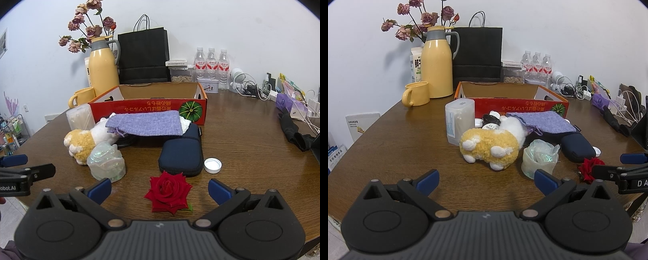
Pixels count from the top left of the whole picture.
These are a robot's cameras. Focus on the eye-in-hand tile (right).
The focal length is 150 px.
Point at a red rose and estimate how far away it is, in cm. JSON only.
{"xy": [588, 170], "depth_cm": 21.8}
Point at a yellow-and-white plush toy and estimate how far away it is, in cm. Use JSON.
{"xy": [490, 148], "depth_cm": 22.8}
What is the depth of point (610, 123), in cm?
44.2
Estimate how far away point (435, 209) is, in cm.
6.3
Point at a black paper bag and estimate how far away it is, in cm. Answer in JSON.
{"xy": [477, 54], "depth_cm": 65.2}
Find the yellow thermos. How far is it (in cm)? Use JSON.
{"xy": [437, 64], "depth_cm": 52.5}
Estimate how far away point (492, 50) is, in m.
0.642
